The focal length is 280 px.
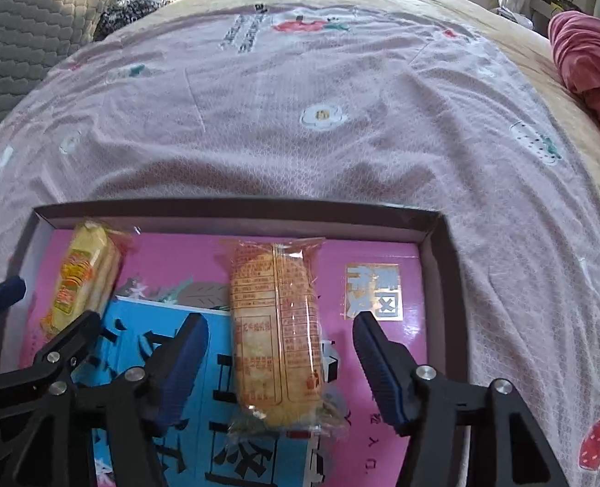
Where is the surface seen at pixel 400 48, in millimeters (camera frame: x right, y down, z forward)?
(135, -252, 286)

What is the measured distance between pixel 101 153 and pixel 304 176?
0.626ft

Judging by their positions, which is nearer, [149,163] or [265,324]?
[265,324]

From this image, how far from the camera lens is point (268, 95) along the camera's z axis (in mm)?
227

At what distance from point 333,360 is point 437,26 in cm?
58.4

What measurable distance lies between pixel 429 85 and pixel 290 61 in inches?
5.83

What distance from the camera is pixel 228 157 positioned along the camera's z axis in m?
0.190

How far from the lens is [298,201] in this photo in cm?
14.8

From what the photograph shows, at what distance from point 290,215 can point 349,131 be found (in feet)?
0.311

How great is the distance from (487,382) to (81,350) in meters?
0.221

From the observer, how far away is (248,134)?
0.204m

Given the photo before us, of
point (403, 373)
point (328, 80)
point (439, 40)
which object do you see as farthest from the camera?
point (439, 40)

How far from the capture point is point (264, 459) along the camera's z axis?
0.112 metres

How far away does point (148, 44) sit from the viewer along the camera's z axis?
0.339m

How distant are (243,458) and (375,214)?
148mm

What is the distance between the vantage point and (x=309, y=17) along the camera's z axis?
359 millimetres

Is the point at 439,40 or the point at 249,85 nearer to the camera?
the point at 249,85

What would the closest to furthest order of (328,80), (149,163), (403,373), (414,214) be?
1. (403,373)
2. (414,214)
3. (149,163)
4. (328,80)

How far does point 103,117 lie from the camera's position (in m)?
0.235

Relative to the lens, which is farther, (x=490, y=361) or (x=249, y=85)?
(x=249, y=85)

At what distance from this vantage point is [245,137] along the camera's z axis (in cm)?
20.3

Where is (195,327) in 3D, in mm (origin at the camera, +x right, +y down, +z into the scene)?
(-41, 34, 103)

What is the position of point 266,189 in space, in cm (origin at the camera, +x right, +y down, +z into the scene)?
(-2.1, -3.5, 17.8)
